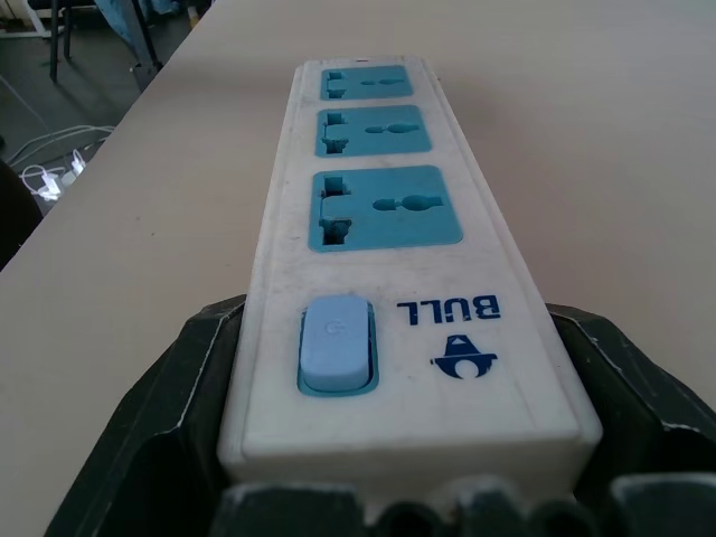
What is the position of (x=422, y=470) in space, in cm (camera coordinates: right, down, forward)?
(1.0, 2.9, 6.3)

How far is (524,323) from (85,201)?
18.4 centimetres

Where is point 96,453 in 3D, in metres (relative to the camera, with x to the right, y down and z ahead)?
(-0.033, 0.024, 0.057)

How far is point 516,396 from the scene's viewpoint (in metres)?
0.065

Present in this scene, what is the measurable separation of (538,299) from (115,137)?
0.747 ft

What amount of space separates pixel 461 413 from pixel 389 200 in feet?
0.183

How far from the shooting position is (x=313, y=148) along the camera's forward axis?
0.413 ft

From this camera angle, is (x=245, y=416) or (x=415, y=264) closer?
(x=245, y=416)

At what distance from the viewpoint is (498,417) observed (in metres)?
0.063

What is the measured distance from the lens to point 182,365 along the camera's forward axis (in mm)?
67

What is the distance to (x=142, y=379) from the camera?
0.066 m

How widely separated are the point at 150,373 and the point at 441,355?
0.148ft

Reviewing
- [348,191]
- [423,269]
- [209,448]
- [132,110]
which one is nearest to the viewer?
[209,448]

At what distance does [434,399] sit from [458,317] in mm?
16

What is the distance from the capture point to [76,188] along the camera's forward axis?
7.57 inches

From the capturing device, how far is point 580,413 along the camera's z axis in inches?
2.49

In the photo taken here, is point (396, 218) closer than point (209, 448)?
No

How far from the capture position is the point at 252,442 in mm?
61

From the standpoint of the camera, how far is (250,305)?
3.16 inches

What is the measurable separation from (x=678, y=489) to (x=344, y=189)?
0.087 meters

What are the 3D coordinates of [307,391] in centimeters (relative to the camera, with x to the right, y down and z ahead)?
(-0.7, 1.9, 6.7)

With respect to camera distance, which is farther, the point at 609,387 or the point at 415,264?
the point at 415,264

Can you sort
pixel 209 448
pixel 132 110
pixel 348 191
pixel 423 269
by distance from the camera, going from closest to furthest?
pixel 209 448, pixel 423 269, pixel 348 191, pixel 132 110
